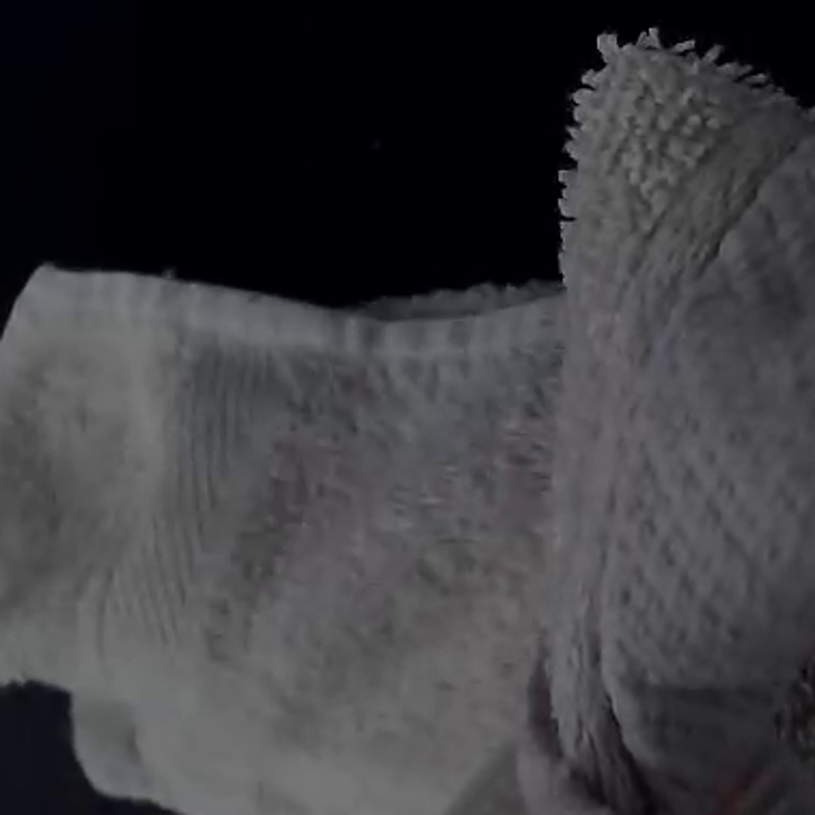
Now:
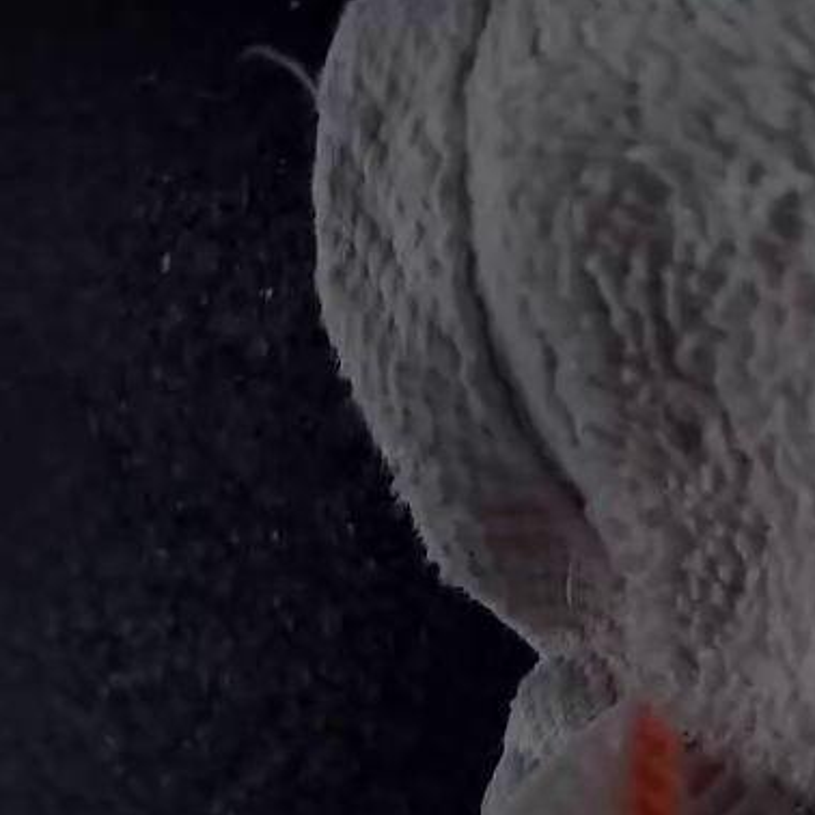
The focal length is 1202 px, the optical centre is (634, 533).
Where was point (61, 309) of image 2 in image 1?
out of view
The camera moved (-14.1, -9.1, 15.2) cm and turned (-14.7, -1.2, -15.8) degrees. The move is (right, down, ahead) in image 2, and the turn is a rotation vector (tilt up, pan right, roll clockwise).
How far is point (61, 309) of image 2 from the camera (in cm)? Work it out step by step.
In image 1: out of view, so can't triangulate
Estimated depth ≈ 19.5 cm
